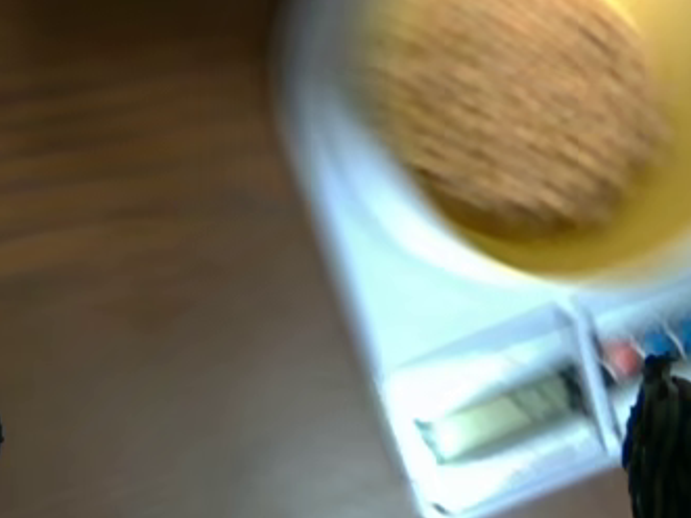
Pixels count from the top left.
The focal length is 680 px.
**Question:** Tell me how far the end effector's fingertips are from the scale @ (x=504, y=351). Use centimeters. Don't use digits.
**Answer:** Sixteen centimetres

